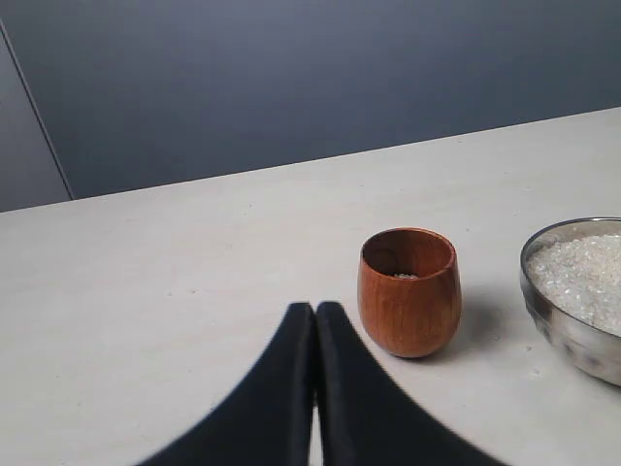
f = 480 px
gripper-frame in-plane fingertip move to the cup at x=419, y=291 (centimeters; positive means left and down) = -7, 9
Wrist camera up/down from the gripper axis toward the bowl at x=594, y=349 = down
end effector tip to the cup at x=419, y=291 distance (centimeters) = 21
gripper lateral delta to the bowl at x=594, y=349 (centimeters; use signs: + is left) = -17
